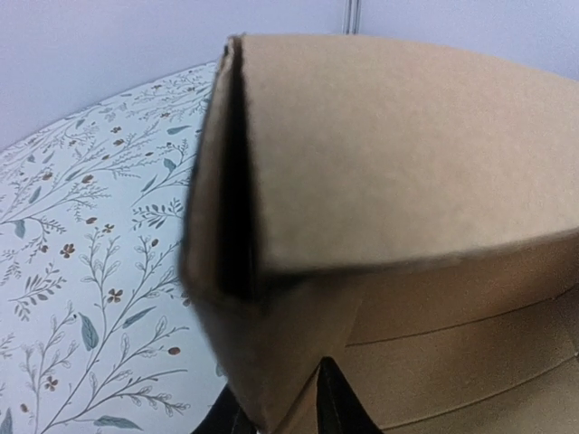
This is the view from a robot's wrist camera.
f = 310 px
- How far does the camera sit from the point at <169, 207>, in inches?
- Around 10.8 in.
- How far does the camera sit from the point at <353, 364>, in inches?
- Around 6.9 in.
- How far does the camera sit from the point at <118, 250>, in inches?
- Around 9.4 in.
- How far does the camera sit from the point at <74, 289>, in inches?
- Around 8.2 in.
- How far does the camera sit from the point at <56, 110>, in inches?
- Around 16.0 in.
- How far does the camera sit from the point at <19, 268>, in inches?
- Around 8.5 in.
